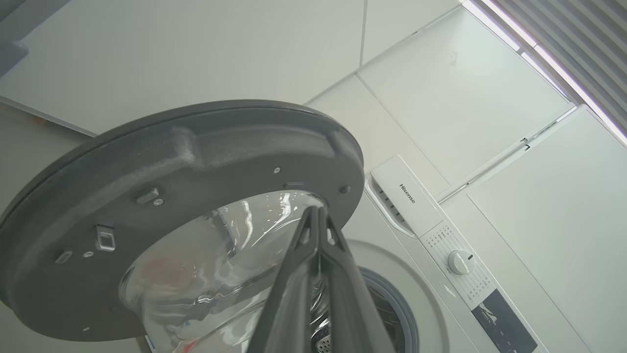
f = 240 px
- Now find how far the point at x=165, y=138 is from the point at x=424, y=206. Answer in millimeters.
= 504
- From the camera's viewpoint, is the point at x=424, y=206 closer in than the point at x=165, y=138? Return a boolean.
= False
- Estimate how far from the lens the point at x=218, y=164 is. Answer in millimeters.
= 178
